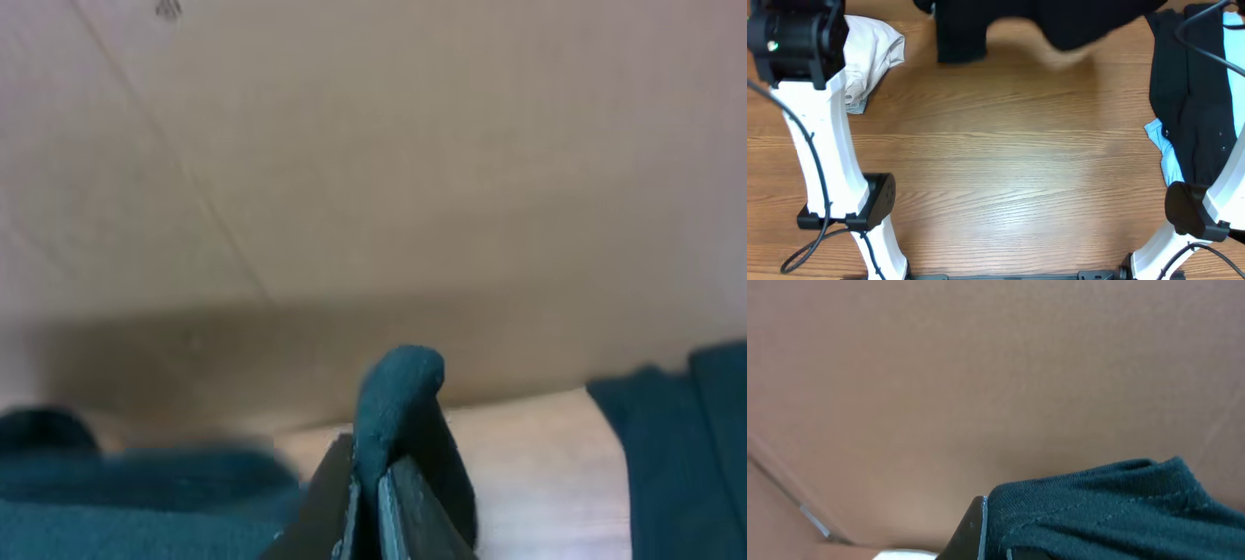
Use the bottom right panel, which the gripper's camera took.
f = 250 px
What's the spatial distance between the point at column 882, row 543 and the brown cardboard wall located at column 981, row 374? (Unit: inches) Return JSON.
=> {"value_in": 22.4}
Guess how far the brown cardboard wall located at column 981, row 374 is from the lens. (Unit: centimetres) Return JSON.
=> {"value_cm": 30.1}
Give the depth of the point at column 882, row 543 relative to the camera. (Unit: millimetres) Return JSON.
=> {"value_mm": 638}
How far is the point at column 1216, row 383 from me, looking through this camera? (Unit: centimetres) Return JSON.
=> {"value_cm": 28.4}
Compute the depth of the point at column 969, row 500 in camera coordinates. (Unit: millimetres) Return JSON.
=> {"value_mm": 468}
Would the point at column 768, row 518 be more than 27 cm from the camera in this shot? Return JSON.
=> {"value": true}
